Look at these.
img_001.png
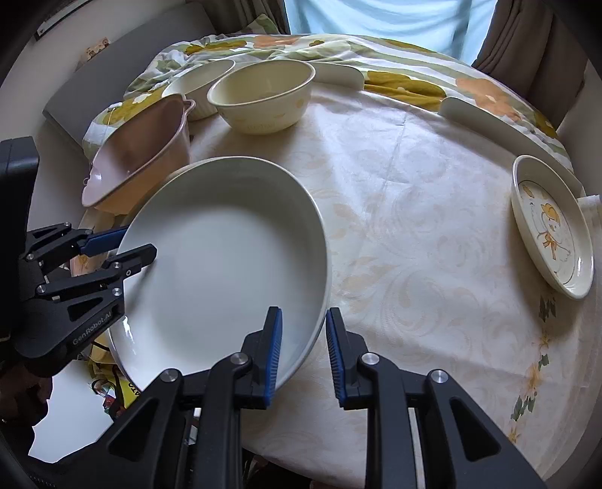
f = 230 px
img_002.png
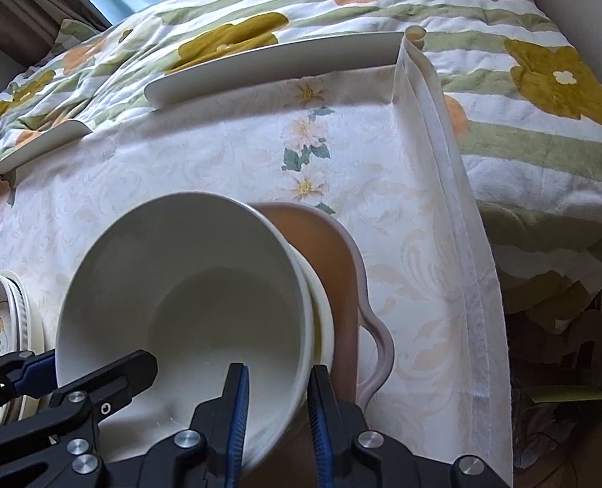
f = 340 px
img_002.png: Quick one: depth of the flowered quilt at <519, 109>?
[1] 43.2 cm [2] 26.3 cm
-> 1
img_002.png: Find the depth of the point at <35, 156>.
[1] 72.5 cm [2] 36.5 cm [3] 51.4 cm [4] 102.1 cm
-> 2
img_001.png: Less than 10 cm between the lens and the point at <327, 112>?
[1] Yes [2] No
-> 2
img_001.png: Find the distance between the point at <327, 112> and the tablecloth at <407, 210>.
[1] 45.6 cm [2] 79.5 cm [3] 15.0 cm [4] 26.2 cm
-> 3
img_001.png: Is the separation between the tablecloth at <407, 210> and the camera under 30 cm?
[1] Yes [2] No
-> 1
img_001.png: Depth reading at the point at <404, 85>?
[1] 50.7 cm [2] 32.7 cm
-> 1
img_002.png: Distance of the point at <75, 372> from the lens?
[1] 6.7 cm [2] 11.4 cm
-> 2
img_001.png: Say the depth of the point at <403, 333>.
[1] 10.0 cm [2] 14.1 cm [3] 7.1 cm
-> 2
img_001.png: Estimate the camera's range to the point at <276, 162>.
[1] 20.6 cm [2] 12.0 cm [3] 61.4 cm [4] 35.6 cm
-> 1
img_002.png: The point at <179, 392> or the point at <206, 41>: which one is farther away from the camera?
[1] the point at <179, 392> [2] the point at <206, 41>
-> 2
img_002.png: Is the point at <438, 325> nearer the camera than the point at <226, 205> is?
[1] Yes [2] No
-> 2
